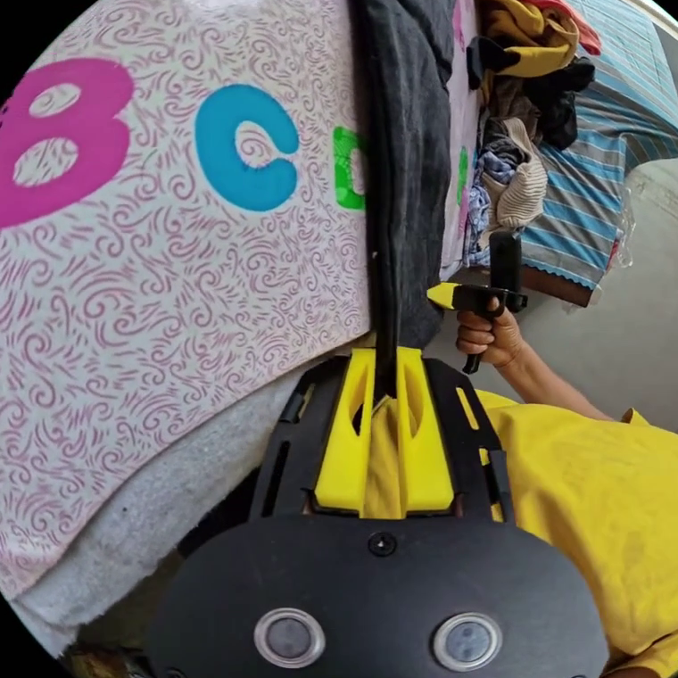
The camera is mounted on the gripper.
Measured from the camera, point column 326, row 231 is eleven centimetres away.
Measured from the camera, point column 261, row 193 is eight centimetres away.
Measured from the camera, point column 187, row 169 is six centimetres away.
Measured from the camera, point column 508, row 194 is forty-eight centimetres away.
Measured from the camera, point column 457, row 477 is six centimetres away.
Measured from the camera, point column 369, row 309 is sixteen centimetres away.
